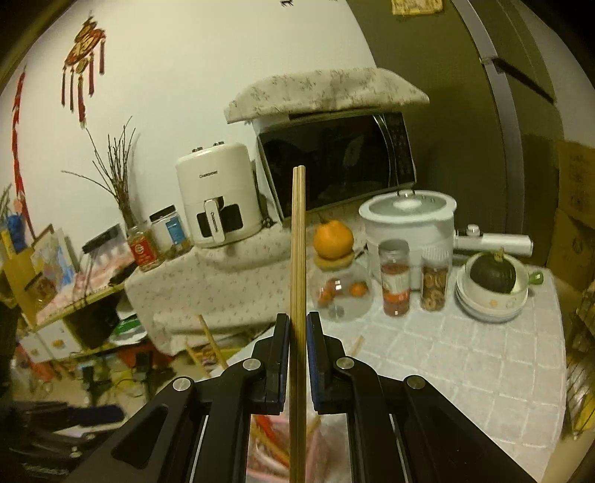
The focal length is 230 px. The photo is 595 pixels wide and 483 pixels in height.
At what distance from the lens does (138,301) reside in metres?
0.611

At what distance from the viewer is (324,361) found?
82 mm

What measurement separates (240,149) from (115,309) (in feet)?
2.609

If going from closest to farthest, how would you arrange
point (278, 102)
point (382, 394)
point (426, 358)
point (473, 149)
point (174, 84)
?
point (382, 394), point (426, 358), point (278, 102), point (473, 149), point (174, 84)

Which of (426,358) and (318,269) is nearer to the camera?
(426,358)

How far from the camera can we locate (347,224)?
681mm

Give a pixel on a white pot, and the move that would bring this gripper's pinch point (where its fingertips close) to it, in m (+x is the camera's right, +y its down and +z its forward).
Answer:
(409, 219), offset (0.204, -0.114, 0.258)

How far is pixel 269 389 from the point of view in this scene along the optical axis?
6.9cm

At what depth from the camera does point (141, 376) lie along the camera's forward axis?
0.611 m

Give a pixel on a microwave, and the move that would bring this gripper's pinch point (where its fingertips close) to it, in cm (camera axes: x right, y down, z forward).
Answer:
(334, 163), offset (9.4, -29.7, 43.7)

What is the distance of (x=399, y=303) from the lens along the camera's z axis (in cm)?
40.3

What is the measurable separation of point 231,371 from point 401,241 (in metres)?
0.385

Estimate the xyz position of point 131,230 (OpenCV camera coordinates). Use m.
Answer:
(-0.527, -0.098, 0.578)

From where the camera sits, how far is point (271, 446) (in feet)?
0.596

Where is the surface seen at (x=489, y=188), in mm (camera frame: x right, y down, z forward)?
(591, -225, 500)

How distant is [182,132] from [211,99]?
0.169 meters

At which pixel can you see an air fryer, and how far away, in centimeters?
(215,196), 58.3 centimeters

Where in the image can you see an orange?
[332,237]

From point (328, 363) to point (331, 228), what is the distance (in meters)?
0.357

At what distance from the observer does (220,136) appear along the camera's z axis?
0.740 meters

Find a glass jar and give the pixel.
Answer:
[340, 293]

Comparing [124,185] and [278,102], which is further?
[124,185]

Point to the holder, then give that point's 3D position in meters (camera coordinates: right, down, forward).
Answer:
(268, 446), at (-0.033, 0.197, 0.183)
